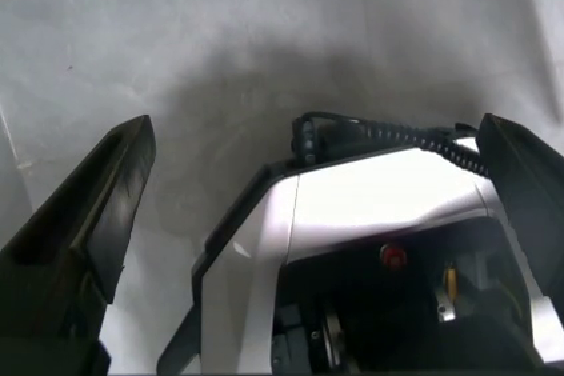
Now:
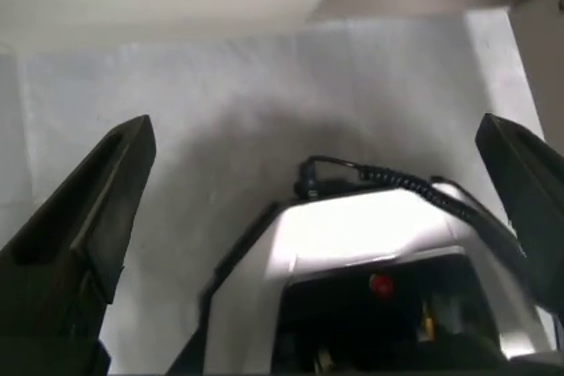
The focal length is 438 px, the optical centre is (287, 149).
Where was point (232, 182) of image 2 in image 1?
[229, 128]
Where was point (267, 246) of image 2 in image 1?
[258, 223]
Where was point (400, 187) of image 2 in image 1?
[417, 147]
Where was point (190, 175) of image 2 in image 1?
[180, 124]
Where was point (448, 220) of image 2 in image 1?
[476, 181]
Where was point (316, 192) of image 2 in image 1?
[314, 157]
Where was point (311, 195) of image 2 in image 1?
[308, 160]
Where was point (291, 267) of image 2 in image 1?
[287, 245]
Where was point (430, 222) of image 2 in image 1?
[453, 183]
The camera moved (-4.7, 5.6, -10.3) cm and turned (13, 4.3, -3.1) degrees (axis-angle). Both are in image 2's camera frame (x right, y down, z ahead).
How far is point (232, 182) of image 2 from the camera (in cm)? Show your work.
Same point in image 1: (229, 128)
Lens distortion: small
Without the rotation = (229, 128) rotated by (-13, -4.3, 3.1) degrees = (192, 224)
Disparity in y = 224 - 182 = 42 px
Pixels from centre = 224 - 149 = 75 px
Depth = (focal length × move down - pixels from centre × move ahead) / disparity = (438 × 5.6 - 75 × (-10.3)) / 42 = (2452.8 - (-772.5)) / 42 = 3225.3 / 42 = 76.8 cm
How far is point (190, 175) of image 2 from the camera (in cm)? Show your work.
Same point in image 1: (180, 124)
Lens distortion: small
Without the rotation = (180, 124) rotated by (-13, -4.3, 3.1) degrees = (142, 218)
Disparity in x = 142 - 190 = -48 px
Pixels from centre = 142 - 287 = -145 px
Depth = (focal length × move right - pixels from centre × move ahead) / disparity = (438 × (-4.7) - (-145) × (-10.3)) / (-48) = (-2058.6 - 1493.5) / (-48) = -3552.1 / (-48) = 74.0 cm
